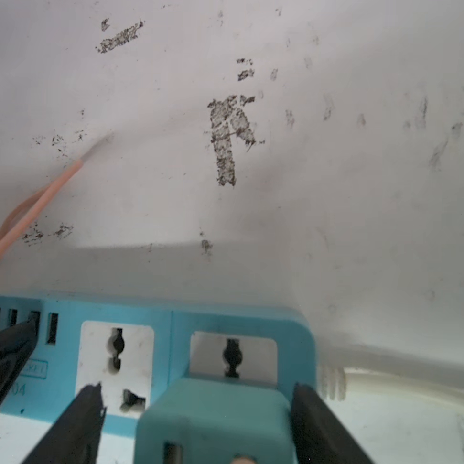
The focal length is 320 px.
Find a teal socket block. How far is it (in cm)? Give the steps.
Pixel: (222, 420)
Opposite edges: (135, 443), (292, 443)
Apparent size = 292 - 135 = 157 px
Real size ≈ 4.0 cm
Distance = focal length * real size / apparent size = 320 * 4.0 / 157 = 8.2 cm
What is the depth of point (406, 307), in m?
0.140
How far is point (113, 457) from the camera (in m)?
0.160
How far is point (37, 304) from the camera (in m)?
0.148
